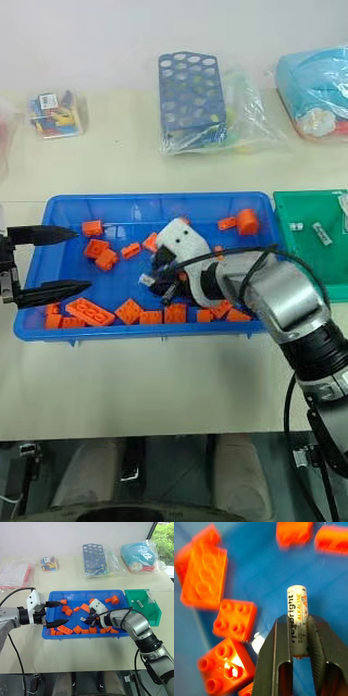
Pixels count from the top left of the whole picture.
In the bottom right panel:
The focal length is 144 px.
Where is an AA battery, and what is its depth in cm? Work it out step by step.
Location: (298, 617)
Edge pixels: (297, 585), (298, 657)
Span in the image = √((298 - 297)² + (657 - 585)²) = 72 px
Real span ≈ 4.9 cm
Distance = focal length × real span / span in the image = 144 × 4.9 / 72 = 9.8 cm
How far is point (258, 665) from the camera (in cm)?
6.1
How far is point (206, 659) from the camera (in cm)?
10.4
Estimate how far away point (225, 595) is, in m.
0.145
